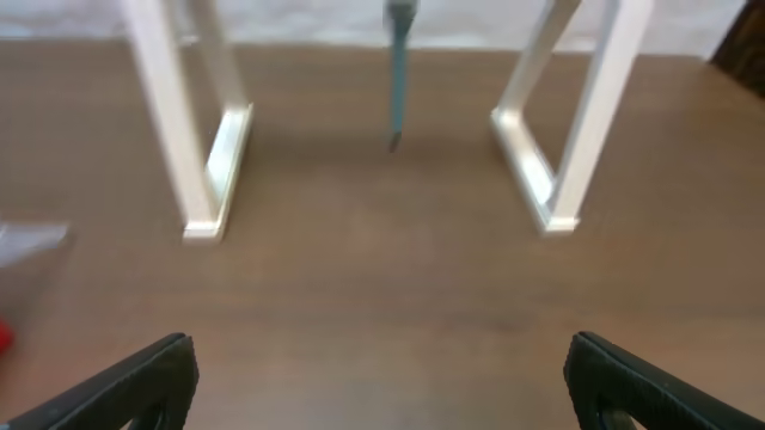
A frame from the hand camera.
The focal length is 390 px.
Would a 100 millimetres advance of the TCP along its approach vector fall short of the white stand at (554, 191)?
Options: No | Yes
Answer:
Yes
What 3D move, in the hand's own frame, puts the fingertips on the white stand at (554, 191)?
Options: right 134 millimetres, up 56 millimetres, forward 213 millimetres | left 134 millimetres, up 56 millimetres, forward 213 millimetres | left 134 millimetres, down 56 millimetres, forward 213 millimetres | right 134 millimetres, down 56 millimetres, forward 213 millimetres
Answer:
right 134 millimetres, down 56 millimetres, forward 213 millimetres
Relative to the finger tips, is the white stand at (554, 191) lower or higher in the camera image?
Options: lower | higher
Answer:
higher
